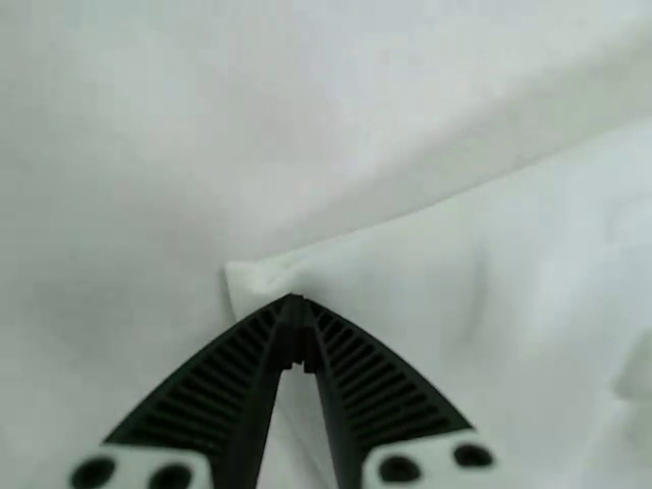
What's the range from the camera to the spot at (334, 305), in cm? Tell me briefly.
Seen from the camera, the spot at (334, 305) lies at a depth of 13.6 cm.
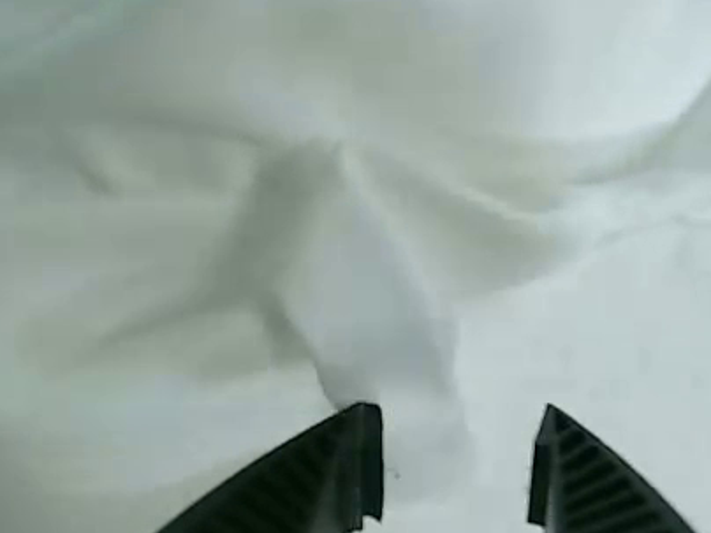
What's the range from the camera to the spot at (432, 145), in cm? Tell me briefly.
Seen from the camera, the spot at (432, 145) lies at a depth of 13.4 cm.
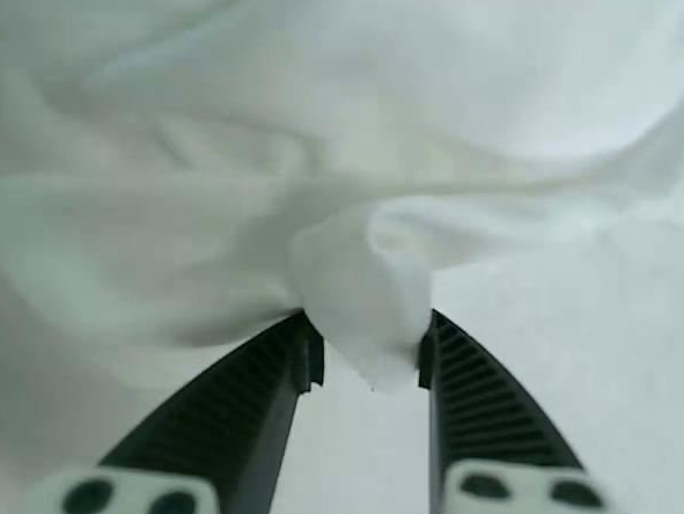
What's the range from the camera to the spot at (406, 97), in cm? Tell me briefly.
Seen from the camera, the spot at (406, 97) lies at a depth of 11.8 cm.
